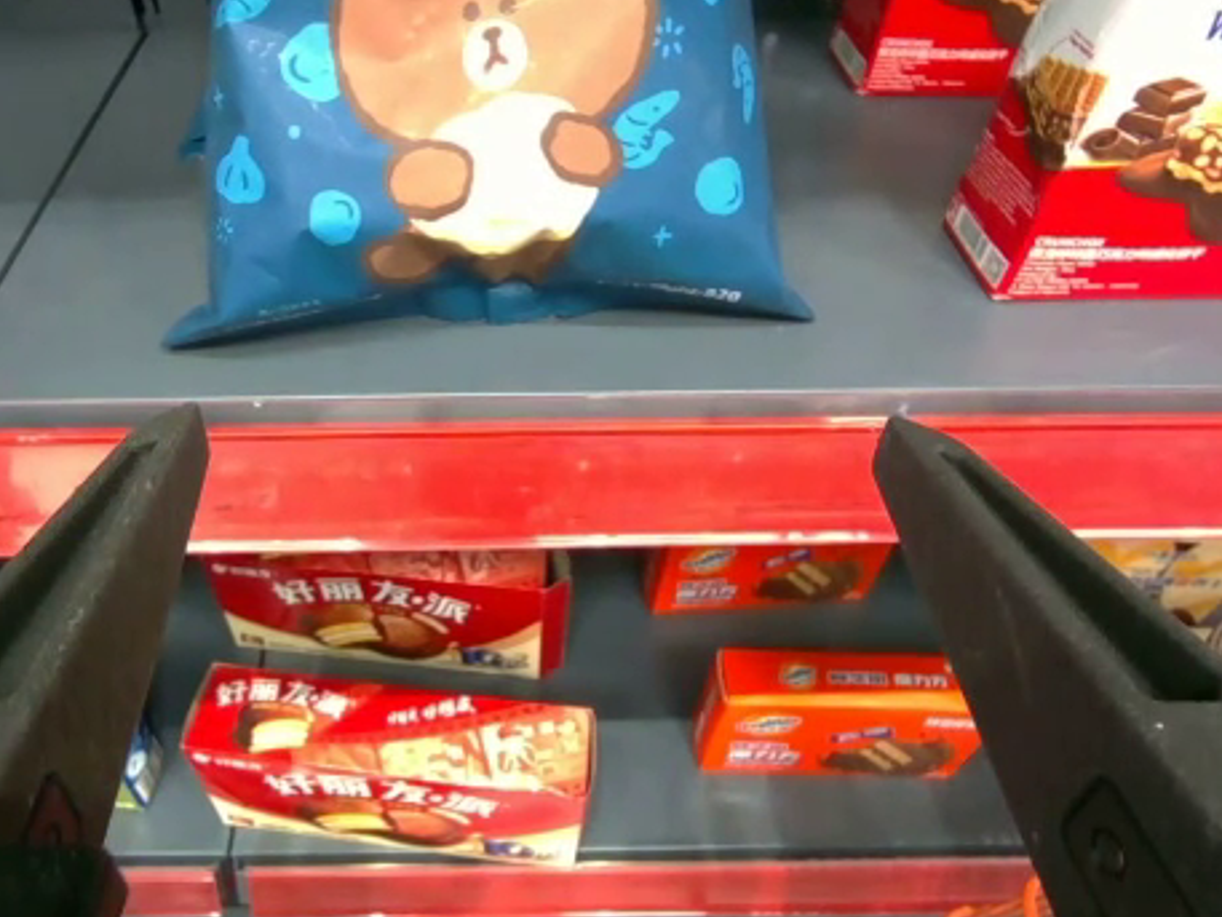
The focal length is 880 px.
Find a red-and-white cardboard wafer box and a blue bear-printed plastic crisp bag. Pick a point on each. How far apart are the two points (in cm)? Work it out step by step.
Red-and-white cardboard wafer box: pixel (378, 763), depth ≈ 50.0 cm
Blue bear-printed plastic crisp bag: pixel (485, 143), depth ≈ 23.4 cm
Difference in the image plane ≈ 26.4 cm
Depth difference = 50.0 - 23.4 = 26.6 cm
Straight-line distance = √(difference in the image plane² + depth difference²) = √(26.4² + 26.6²) = 37.5 cm
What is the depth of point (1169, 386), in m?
0.264
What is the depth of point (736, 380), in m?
0.268
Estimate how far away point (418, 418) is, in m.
0.268
